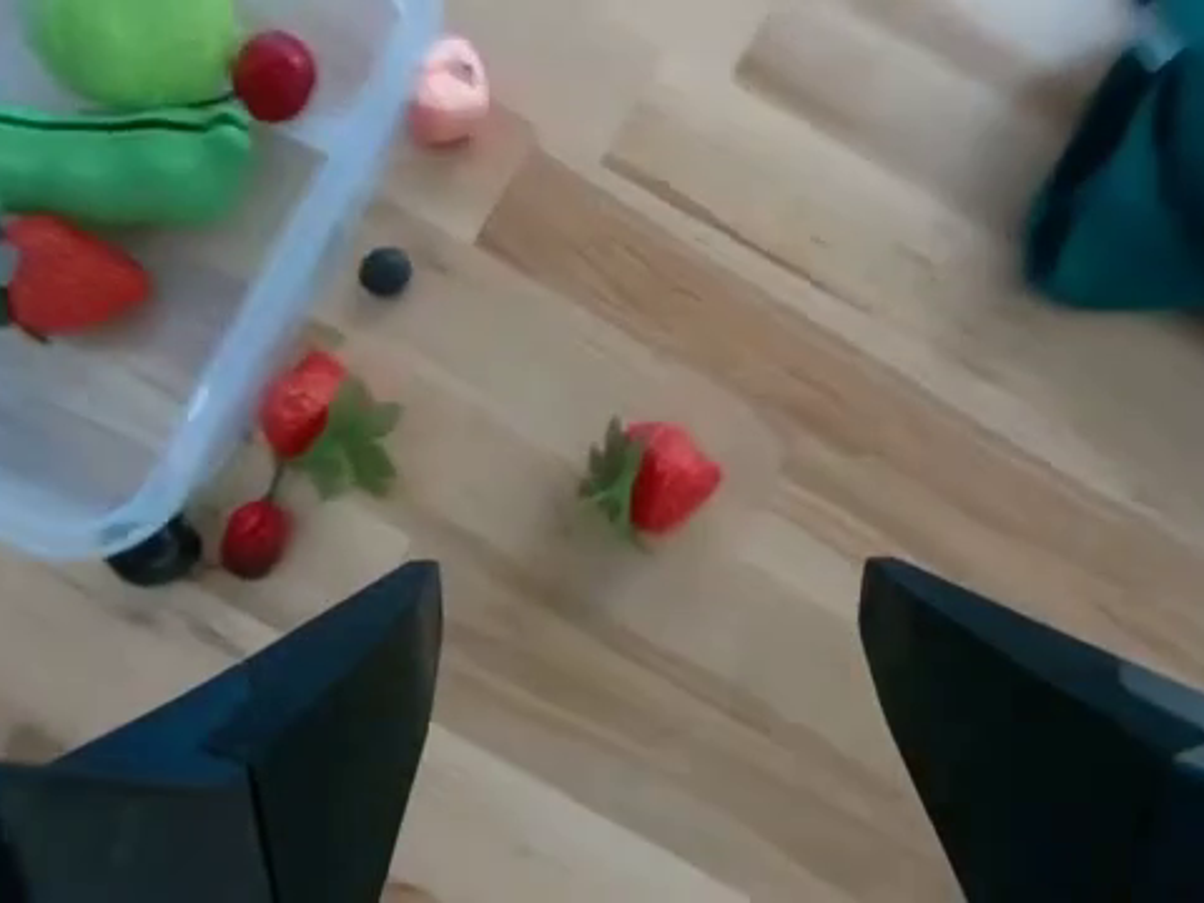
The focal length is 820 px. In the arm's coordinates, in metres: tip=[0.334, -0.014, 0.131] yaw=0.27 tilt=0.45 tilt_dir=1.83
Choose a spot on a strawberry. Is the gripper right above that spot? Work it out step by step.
Strawberry: at (650, 477)
Going straight down, the gripper lands at: (618, 556)
Error right in the image ≈ 0.009 m
Error up in the image ≈ 0.024 m
Image right, in the arm's axes = (cos(yaw), sin(yaw)) = (cos(0.27), sin(0.27)) = (0.964, 0.267)
Image up, in the arm's axes = (-sin(yaw), cos(yaw)) = (-0.267, 0.964)
Move = error right × image right + error up × image up = 0.009 × (0.964, 0.267) + 0.024 × (-0.267, 0.964) = (0.002, 0.026) m
Goal = tip + move = (0.334, -0.014) + (0.002, 0.026) = (0.336, 0.012) m
Length of the move = √(0.002² + 0.026²) = 0.026 m
Lined up (within 0.02 m)? 0.026 ≥ 0.02, so no
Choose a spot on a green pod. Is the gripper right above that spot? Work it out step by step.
Green pod: at (84, 151)
Going straight down, the gripper lands at: (618, 556)
Error right in the image ≈ -0.147 m
Error up in the image ≈ 0.109 m
Image right, in the arm's axes = (cos(yaw), sin(yaw)) = (cos(0.27), sin(0.27)) = (0.964, 0.267)
Image up, in the arm's axes = (-sin(yaw), cos(yaw)) = (-0.267, 0.964)
Move = error right × image right + error up × image up = -0.147 × (0.964, 0.267) + 0.109 × (-0.267, 0.964) = (-0.171, 0.066) m
Goal = tip + move = (0.334, -0.014) + (-0.171, 0.066) = (0.163, 0.052) m
Length of the move = √((-0.171)² + 0.066²) = 0.183 m
Lined up (within 0.02 m)? 0.183 ≥ 0.02, so no
